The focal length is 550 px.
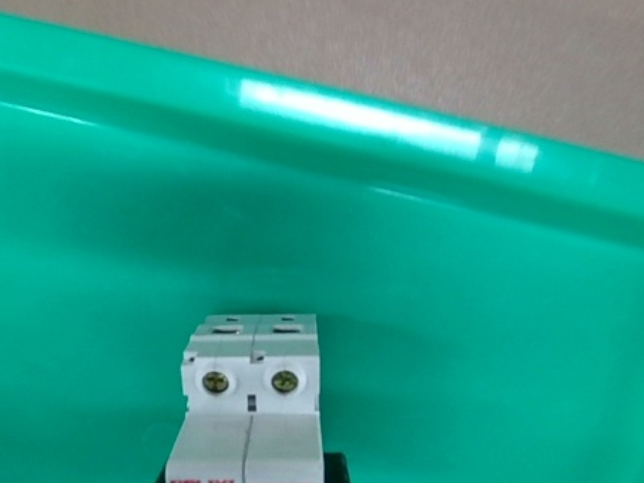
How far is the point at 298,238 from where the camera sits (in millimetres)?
185

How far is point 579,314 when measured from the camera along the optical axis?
0.190 meters

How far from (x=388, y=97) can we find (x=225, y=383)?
4.02 inches

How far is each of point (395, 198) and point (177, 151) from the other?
73mm

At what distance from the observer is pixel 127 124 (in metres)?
0.177

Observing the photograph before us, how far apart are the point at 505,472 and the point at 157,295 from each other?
14.2 centimetres

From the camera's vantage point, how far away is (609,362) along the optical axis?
0.193m

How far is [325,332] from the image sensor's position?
0.191m

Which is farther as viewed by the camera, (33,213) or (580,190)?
(33,213)

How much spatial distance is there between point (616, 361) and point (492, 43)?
0.376ft

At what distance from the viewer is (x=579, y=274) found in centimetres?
18.8

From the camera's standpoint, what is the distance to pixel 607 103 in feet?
0.592

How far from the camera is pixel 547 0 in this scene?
0.575ft

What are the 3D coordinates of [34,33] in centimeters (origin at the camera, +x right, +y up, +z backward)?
(-7.6, 5.5, -14.5)

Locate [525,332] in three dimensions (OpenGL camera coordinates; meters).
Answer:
(0.069, -0.031, -0.191)

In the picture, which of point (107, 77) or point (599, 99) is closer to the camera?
point (107, 77)

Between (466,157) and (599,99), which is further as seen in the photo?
(599,99)

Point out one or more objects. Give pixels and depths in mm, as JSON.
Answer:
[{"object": "breaker", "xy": [248, 473], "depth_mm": 122}]
